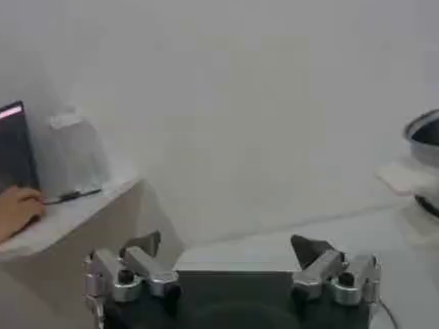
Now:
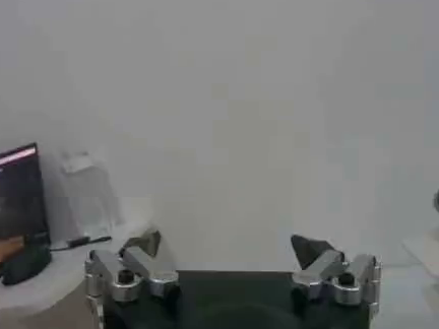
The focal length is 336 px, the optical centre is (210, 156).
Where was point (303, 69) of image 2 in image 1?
[287, 17]
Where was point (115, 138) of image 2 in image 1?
[101, 93]
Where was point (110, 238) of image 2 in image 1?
[100, 190]
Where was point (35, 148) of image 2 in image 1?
[20, 107]
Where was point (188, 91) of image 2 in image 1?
[172, 43]
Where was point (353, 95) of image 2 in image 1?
[335, 43]
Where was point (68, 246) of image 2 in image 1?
[59, 200]
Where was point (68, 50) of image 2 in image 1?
[48, 2]
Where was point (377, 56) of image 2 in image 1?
[360, 2]
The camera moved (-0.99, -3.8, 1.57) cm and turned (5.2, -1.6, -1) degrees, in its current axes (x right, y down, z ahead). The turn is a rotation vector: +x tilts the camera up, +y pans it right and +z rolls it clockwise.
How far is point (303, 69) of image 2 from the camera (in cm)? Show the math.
Same point in image 1: (287, 17)
Lens distortion: small
Without the rotation = (287, 17) rotated by (-5.2, 1.6, 1) degrees = (296, 52)
Disparity in y = 52 - 69 = -17 px
Pixels from centre = 52 - 156 = -104 px
Depth = (focal length × move down - pixels from centre × move ahead) / disparity = (336 × (-3.8) - (-104) × 1.57) / (-17) = (-1276.8 - (-163.28)) / (-17) = -1113.52 / (-17) = 65.5 cm
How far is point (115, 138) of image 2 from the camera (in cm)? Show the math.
Same point in image 1: (101, 93)
Lens distortion: small
Without the rotation = (101, 93) rotated by (-5.2, 1.6, 1) degrees = (113, 123)
Disparity in y = 123 - 138 = -15 px
Pixels from centre = 123 - 156 = -33 px
Depth = (focal length × move down - pixels from centre × move ahead) / disparity = (336 × (-3.8) - (-33) × 1.57) / (-15) = (-1276.8 - (-51.81)) / (-15) = -1224.99 / (-15) = 81.7 cm
